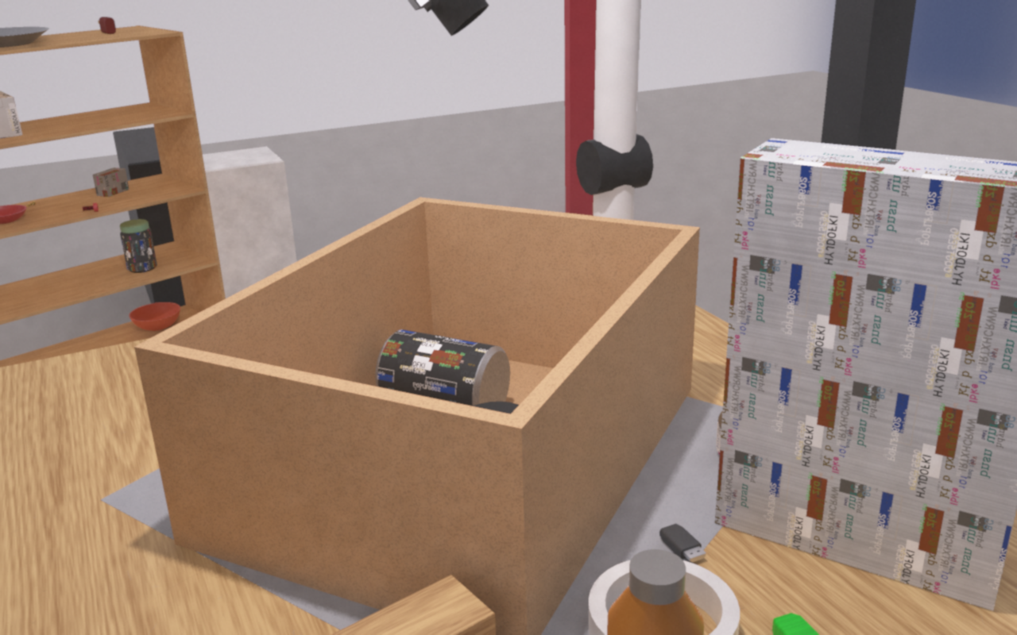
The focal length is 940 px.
[INFO] the plug at (682, 542) distance to camera: 69.7 cm.
[INFO] the can at (443, 368) depth (from camera): 85.3 cm.
[INFO] the surface at (945, 136) depth value: 460.8 cm.
[INFO] distance camera to the surface at (48, 36): 196.5 cm.
[INFO] farthest of the surface at (380, 181) and the box at (875, 362): The surface at (380, 181).
[INFO] depth of the surface at (477, 236): 96.4 cm.
[INFO] the surface at (689, 433) observed depth: 85.9 cm.
[INFO] additional distance the surface at (32, 48) beyond the surface at (934, 482): 115.4 cm.
